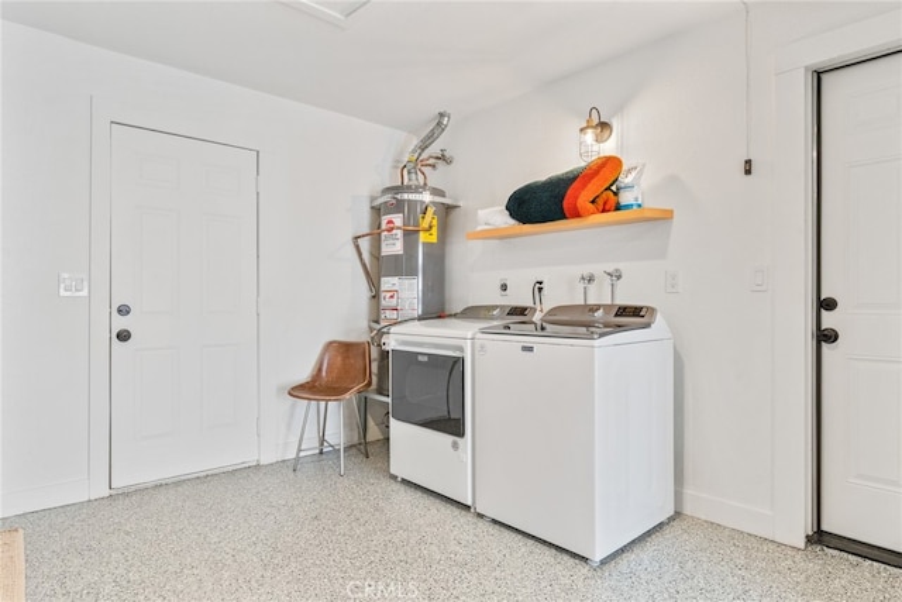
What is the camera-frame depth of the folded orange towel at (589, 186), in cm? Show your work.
Opposite edges: (600, 156), (600, 213)
Physical span parallel to the image plane ≈ 28.3 cm
Span in the image = 213 − 156 = 57 px
Focal length ≈ 510 px
Depth = focal length × physical span / span in the image = 510 × 28.3 / 57 = 253.2 cm
